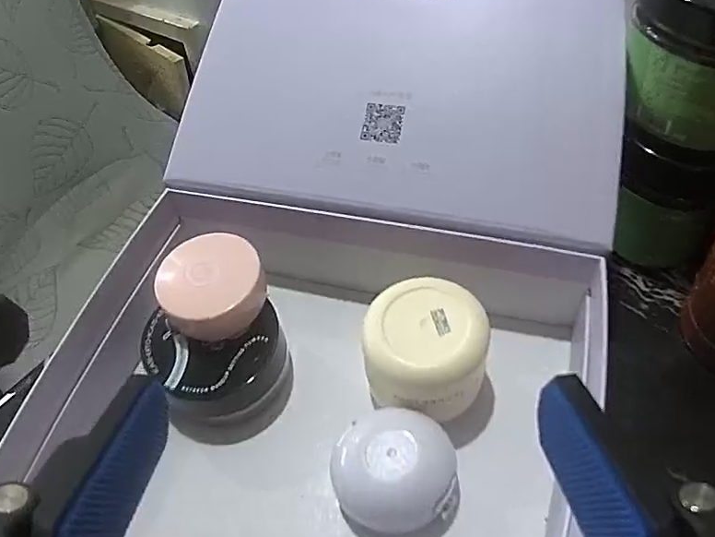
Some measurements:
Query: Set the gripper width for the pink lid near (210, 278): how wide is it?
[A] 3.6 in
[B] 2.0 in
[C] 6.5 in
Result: [B] 2.0 in
